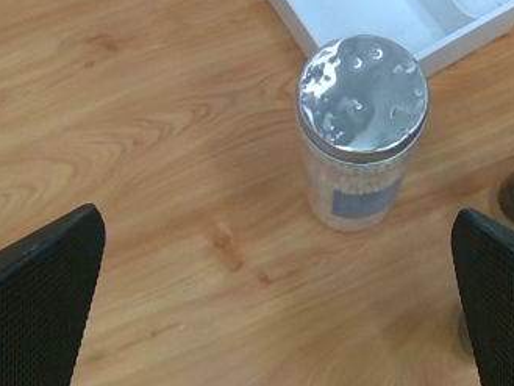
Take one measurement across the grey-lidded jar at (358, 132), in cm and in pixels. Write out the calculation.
True size ≈ 5.1 cm
Edges: (300, 132), (421, 132)
Apparent size = 421 − 300 = 121 px
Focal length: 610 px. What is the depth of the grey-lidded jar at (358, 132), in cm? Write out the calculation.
Depth = focal length × true size ÷ apparent size = 610 × 5.1 ÷ 121 = 25.7 cm
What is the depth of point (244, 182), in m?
0.408
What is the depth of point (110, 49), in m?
0.450
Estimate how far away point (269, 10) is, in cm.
45.3
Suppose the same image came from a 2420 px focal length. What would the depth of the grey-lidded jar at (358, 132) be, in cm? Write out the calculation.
Depth = focal length × true size ÷ apparent size = 2420 × 5.1 ÷ 121 = 102.0 cm
